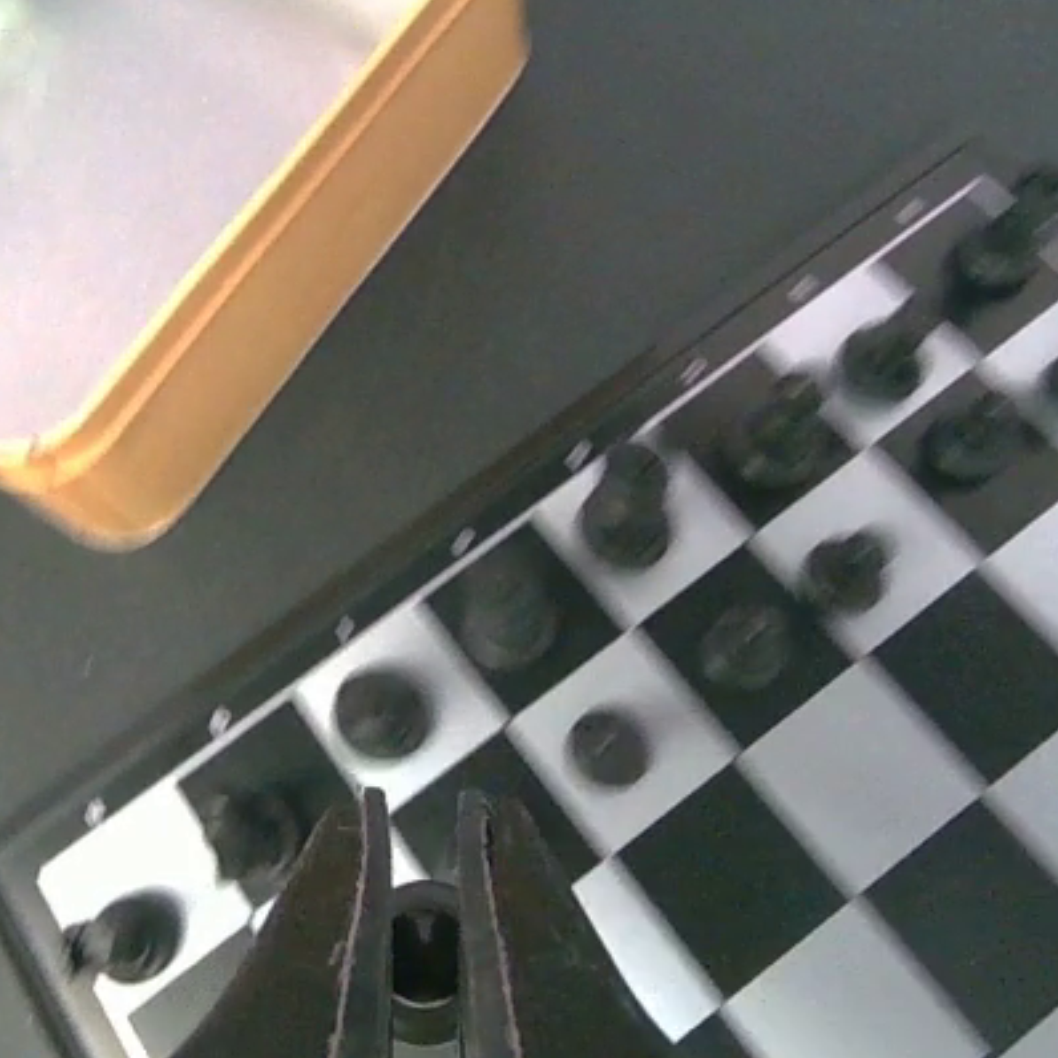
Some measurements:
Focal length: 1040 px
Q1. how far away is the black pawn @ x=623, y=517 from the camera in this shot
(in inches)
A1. It's about 8 in away.

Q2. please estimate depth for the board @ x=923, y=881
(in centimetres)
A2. It's roughly 19 cm from the lens.

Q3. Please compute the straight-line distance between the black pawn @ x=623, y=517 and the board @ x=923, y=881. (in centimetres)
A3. I get 9 cm.

